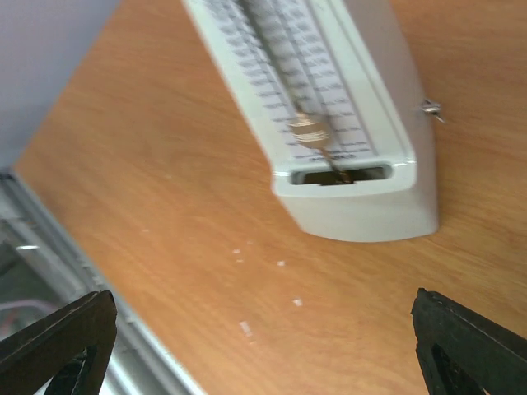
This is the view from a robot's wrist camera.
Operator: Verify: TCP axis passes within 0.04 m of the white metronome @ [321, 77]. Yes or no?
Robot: no
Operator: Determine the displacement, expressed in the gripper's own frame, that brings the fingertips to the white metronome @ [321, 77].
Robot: right 0.023 m, up 0.058 m and forward 0.064 m
